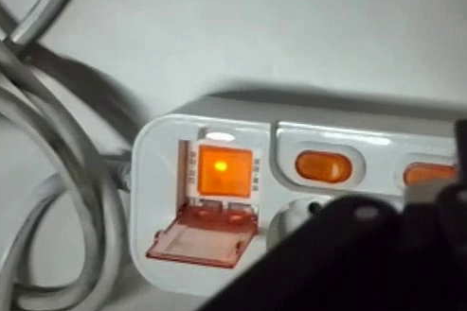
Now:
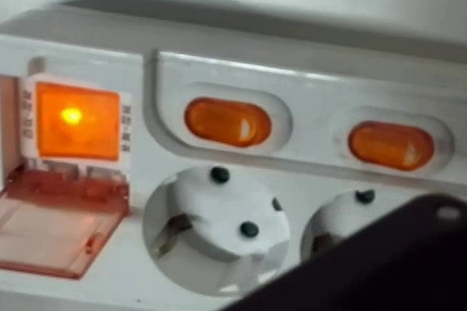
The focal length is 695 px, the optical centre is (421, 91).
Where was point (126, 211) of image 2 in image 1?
[256, 231]
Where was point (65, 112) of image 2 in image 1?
[217, 165]
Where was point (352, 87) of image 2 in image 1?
[405, 140]
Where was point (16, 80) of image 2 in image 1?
[187, 144]
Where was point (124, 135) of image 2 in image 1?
[254, 179]
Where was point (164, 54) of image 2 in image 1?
[282, 123]
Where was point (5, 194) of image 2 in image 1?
[177, 221]
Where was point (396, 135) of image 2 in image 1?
[436, 171]
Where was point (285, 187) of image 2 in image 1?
hidden
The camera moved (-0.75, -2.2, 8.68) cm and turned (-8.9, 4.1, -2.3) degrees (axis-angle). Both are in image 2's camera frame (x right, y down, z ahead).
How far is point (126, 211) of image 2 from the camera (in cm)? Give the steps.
In image 1: (256, 231)
Lens distortion: small
Without the rotation = (256, 231) rotated by (8.9, -4.1, 2.3) degrees = (203, 115)
Shift in y = 115 - 211 = -96 px
Pixels from centre = 115 - 91 = 24 px
Depth = (focal length × move down - pixels from centre × move ahead) / shift = (695 × (-2.2) - 24 × 8.68) / (-96) = (-1529 - 208.32) / (-96) = -1737.32 / (-96) = 18.1 cm
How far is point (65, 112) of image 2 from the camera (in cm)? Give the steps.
In image 1: (217, 165)
Lens distortion: small
Without the rotation = (217, 165) rotated by (8.9, -4.1, 2.3) degrees = (162, 48)
Shift in x = 162 - 65 = 97 px
Pixels from centre = 162 - 421 = -259 px
Depth = (focal length × move right - pixels from centre × move ahead) / shift = (695 × (-0.75) - (-259) × 8.68) / 97 = (-521.25 - (-2248.12)) / 97 = 1726.87 / 97 = 17.8 cm
